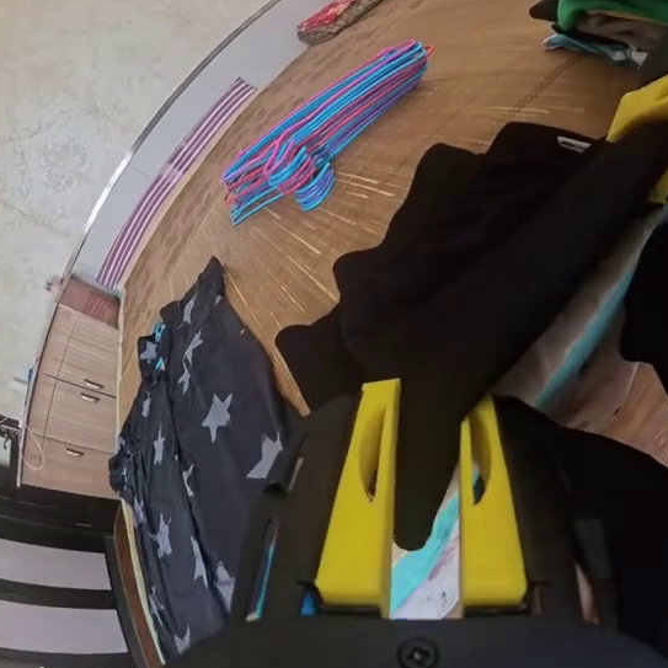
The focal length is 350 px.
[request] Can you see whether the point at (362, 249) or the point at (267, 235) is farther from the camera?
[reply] the point at (267, 235)
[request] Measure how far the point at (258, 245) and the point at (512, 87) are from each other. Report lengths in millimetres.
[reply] approximately 403 mm
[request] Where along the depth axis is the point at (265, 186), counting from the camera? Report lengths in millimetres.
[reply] approximately 567 mm
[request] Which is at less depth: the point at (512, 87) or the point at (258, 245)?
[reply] the point at (512, 87)
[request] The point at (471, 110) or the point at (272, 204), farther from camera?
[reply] the point at (272, 204)
